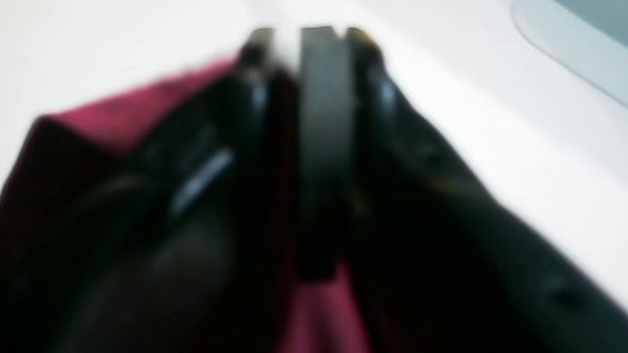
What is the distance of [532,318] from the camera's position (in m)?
0.059

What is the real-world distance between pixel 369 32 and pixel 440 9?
6.8cm

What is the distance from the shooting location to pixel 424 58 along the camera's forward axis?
390 millimetres

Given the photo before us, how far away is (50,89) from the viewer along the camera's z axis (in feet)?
0.978

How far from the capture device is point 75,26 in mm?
320

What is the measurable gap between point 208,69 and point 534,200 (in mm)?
203

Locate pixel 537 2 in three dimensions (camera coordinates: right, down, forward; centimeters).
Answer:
(17.2, -13.4, 45.4)

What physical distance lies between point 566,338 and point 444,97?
0.331m

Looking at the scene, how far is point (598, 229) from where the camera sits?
0.362 metres

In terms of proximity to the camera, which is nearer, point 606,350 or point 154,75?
point 606,350

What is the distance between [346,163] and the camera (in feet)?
0.317

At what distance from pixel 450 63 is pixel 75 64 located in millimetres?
232

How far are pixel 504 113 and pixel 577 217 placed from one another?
0.076 m

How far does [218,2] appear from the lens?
1.184 feet

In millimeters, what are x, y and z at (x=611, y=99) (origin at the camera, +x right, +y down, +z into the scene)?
(211, -56, 428)

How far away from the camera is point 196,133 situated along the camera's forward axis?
8.7 cm

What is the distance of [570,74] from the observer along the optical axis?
0.426m

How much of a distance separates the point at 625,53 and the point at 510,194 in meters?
0.187

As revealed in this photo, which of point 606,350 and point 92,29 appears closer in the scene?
point 606,350

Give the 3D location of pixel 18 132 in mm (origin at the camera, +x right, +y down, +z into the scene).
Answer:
(-141, -22, 282)
